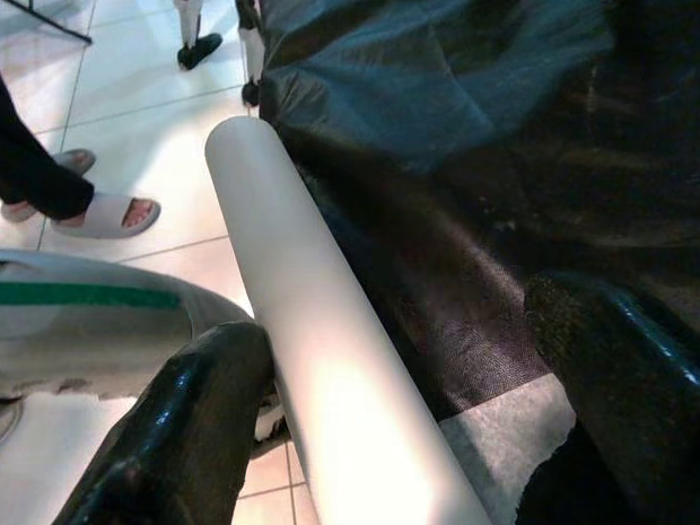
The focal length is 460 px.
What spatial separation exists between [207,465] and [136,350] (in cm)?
25.6

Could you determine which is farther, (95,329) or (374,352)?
(95,329)

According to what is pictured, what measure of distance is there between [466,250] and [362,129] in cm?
5.2

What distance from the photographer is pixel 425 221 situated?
128 mm

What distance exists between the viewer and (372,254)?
0.131 metres

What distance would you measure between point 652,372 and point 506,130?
8.6 cm

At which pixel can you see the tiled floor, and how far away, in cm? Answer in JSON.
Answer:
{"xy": [139, 129], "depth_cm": 94.3}

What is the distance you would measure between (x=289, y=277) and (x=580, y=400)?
6.6 centimetres

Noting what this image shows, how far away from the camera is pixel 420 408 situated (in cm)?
8.9

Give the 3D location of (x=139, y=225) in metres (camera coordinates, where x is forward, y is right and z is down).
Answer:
(0.915, -0.421, -0.075)

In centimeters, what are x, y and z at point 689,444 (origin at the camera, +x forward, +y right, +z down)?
(6.0, 4.5, 2.4)

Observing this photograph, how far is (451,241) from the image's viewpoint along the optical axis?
0.407ft

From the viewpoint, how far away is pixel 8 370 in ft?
0.813

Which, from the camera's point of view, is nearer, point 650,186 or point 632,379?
point 632,379

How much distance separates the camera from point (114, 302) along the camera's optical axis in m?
0.285

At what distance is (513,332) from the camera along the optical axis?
0.111 meters

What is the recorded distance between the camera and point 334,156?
0.471 feet
